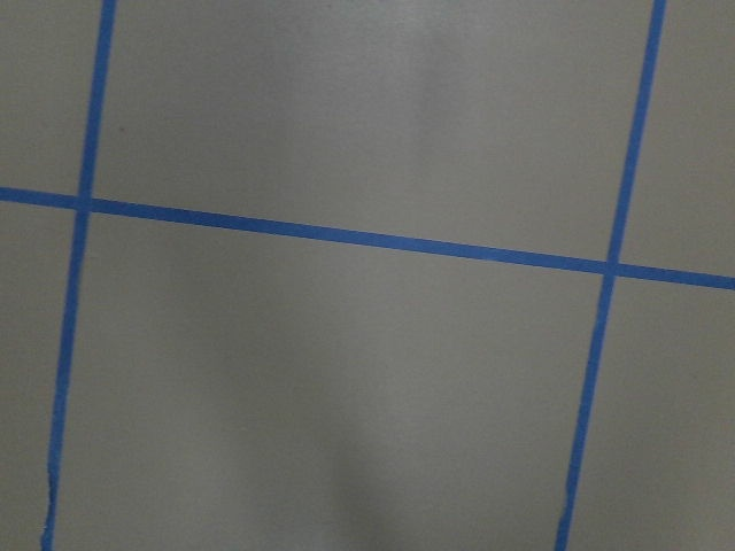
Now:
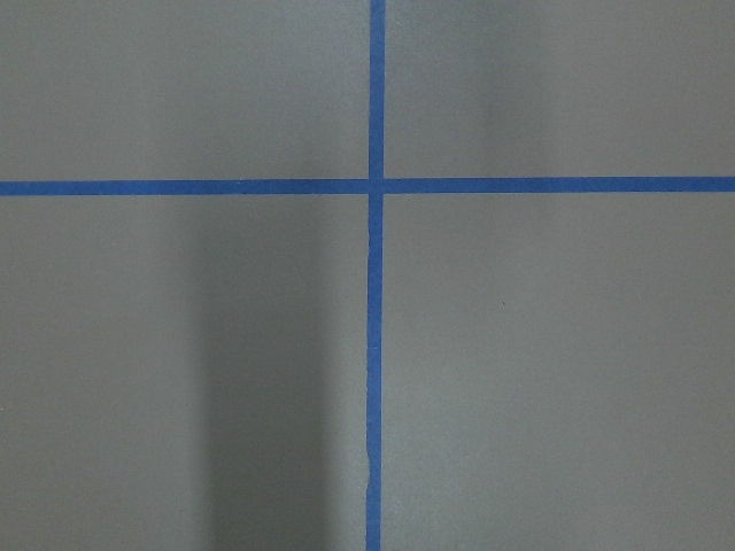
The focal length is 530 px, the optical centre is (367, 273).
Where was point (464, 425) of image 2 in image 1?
[623, 461]
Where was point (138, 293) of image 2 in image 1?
[356, 331]
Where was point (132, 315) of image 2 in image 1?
[349, 350]
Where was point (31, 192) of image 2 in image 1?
[263, 229]
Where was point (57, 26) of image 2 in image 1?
[304, 75]
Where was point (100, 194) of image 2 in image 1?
[330, 238]
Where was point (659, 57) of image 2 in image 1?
out of view
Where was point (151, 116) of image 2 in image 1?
[386, 172]
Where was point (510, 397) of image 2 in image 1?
[662, 440]
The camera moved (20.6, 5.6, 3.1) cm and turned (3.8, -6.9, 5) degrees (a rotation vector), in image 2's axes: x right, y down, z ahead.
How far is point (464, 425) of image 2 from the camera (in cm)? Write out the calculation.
Match in image 1: (623, 461)
Lens distortion: small
Without the rotation = (623, 461) rotated by (-3.8, 6.9, -5) degrees = (734, 488)
Parallax in x = 734 − 464 = 270 px
Pixels from centre = 734 − 367 = 367 px
Depth = (focal length × move right − pixels from centre × move ahead) / parallax = (530 × 20.6 − 367 × 3.1) / 270 = (10918 − 1137.7) / 270 = 9780.3 / 270 = 36.2 cm
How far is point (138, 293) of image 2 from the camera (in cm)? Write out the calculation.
Match in image 1: (356, 331)
Lens distortion: small
Without the rotation = (356, 331) rotated by (-3.8, 6.9, -5) degrees = (427, 365)
Parallax in x = 427 − 138 = 289 px
Pixels from centre = 427 − 367 = 60 px
Depth = (focal length × move right − pixels from centre × move ahead) / parallax = (530 × 20.6 − 60 × 3.1) / 289 = (10918 − 186) / 289 = 10732 / 289 = 37.1 cm
